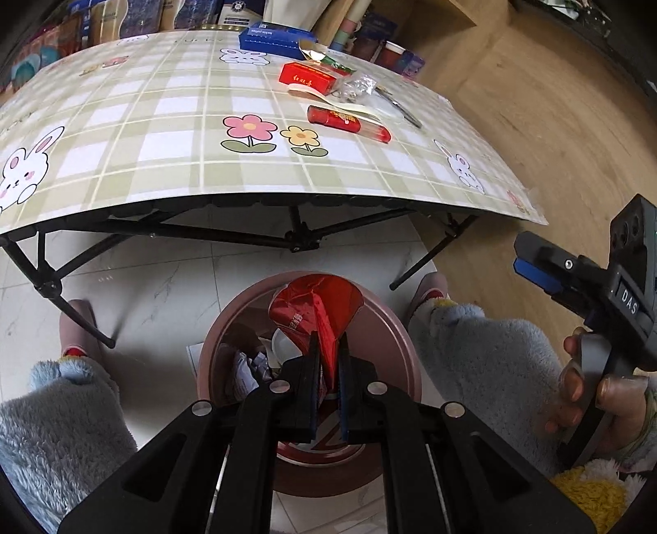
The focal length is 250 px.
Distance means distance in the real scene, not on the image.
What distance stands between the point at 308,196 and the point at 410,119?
269 mm

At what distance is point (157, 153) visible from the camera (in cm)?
11.7

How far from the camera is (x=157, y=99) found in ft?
0.463

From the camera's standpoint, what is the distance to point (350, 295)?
0.125 meters

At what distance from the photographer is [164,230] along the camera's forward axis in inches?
8.39

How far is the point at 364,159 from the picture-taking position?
0.626ft

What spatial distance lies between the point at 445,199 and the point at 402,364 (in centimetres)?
21.6

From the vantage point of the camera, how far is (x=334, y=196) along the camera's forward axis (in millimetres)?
157

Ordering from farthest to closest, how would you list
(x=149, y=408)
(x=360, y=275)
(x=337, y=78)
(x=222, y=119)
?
(x=360, y=275), (x=149, y=408), (x=337, y=78), (x=222, y=119)

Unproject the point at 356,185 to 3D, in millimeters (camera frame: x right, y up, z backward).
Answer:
(20, 61, -167)

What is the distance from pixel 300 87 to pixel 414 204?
0.166m

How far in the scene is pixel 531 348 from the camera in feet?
0.881

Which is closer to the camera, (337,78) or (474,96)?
(337,78)

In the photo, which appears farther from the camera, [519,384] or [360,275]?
[360,275]

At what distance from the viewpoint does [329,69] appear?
0.239 metres

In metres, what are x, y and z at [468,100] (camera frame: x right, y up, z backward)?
(0.510, 0.620, -0.643)

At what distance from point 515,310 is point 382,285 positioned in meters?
0.465

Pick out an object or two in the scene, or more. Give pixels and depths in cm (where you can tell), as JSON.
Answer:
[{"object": "checked folding table", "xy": [164, 135], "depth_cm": 12.5}, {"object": "blue box", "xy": [275, 36]}, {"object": "clear crumpled bag", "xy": [355, 87]}, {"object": "crumpled red wrapper", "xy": [315, 303], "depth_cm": 11.5}, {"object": "brown trash bin", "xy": [393, 325], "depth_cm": 31.8}, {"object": "red tube", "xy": [348, 122], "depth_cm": 19.7}]
